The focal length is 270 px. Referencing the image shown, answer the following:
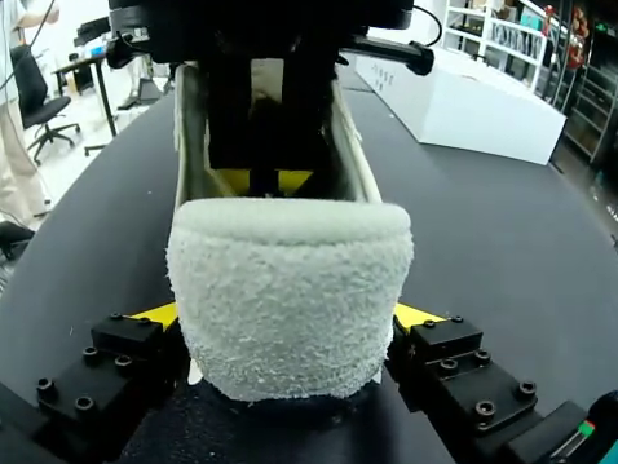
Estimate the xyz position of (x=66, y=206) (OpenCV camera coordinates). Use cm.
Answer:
(-22.6, -1.8, 18.1)

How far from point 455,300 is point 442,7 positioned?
527.4cm

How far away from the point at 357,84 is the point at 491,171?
1.044 ft

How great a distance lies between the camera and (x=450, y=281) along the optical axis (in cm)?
16.9

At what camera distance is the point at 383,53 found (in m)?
0.099

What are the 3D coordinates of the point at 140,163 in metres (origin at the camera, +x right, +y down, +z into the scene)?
(-0.171, -0.067, 0.234)

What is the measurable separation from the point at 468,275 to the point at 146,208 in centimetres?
25.0

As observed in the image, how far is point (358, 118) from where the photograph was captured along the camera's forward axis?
347 mm

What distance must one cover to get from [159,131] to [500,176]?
435 millimetres

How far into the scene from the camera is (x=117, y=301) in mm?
133

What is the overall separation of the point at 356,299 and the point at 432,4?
527.8 centimetres

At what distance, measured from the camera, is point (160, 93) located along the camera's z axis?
1.411 m

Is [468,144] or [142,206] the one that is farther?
[468,144]

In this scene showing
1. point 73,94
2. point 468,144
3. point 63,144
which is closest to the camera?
point 468,144

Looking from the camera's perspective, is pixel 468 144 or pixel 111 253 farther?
pixel 468 144

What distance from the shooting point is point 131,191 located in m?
0.203

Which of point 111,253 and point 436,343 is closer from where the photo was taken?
point 436,343

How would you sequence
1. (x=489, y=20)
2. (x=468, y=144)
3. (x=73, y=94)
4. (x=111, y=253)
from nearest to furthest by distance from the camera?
1. (x=111, y=253)
2. (x=468, y=144)
3. (x=489, y=20)
4. (x=73, y=94)

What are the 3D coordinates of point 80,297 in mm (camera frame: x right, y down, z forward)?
(-145, 47, 128)

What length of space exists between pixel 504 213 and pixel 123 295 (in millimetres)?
330

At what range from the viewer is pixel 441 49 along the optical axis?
51.8 centimetres

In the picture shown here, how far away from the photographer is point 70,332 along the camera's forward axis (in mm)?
110

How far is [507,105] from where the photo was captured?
26.4cm
